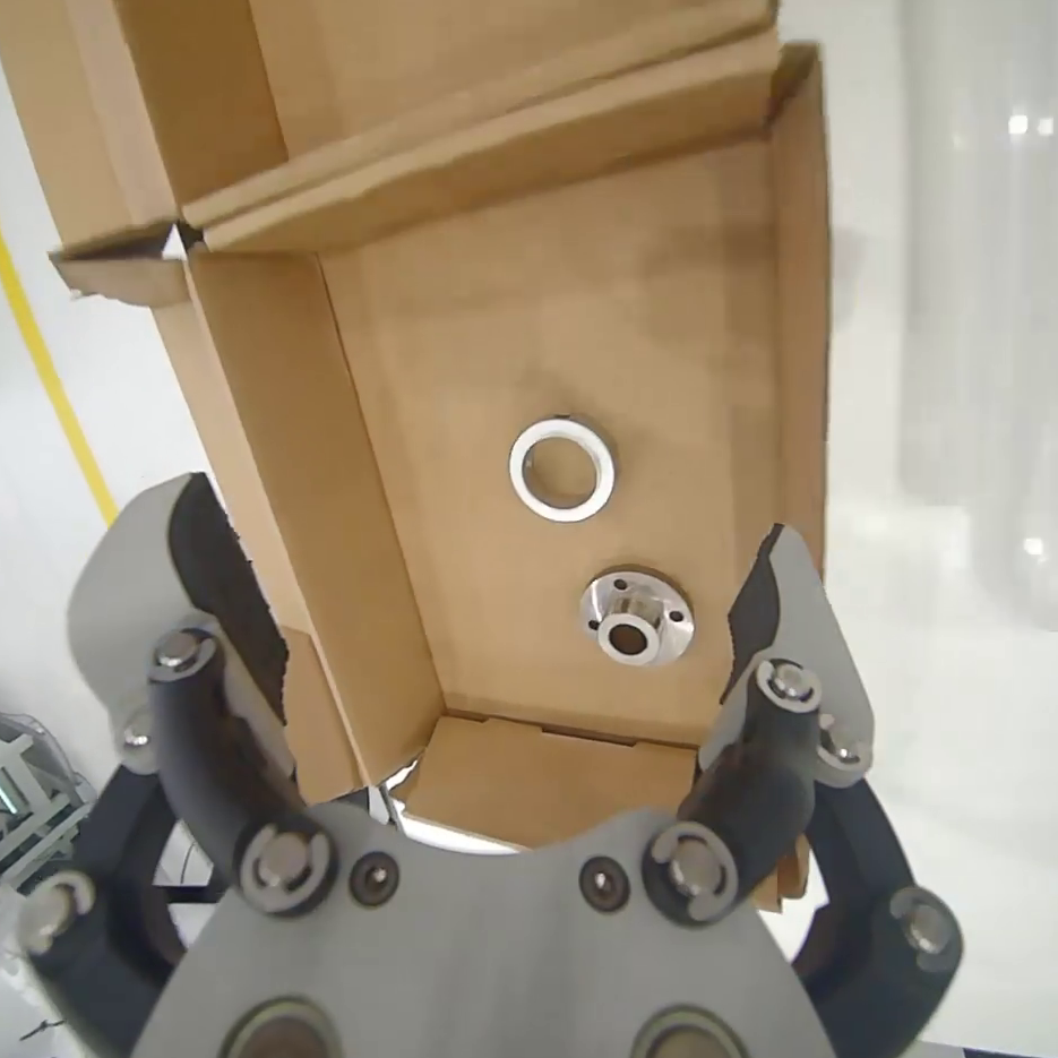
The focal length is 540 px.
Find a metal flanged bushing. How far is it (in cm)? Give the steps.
Pixel: (638, 618)
Edges: (578, 618), (693, 618)
Apparent span = 693 - 578 = 115 px
Real span ≈ 5.6 cm
Distance from the camera = focal length · real span / apparent span = 540 · 5.6 / 115 = 26.3 cm
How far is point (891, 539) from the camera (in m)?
0.213
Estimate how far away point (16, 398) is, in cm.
165.2
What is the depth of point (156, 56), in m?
0.202
